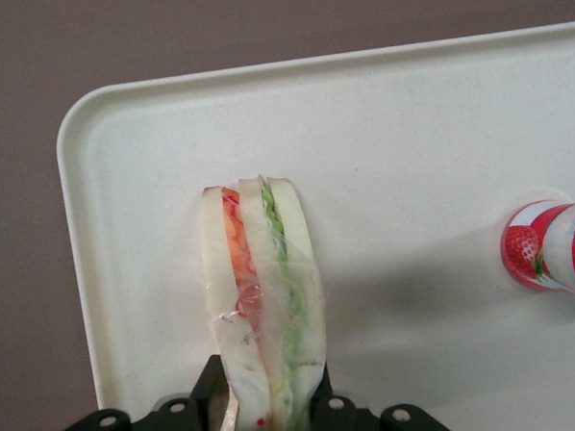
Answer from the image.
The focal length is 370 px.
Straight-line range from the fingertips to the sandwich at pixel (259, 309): 0.042 m.
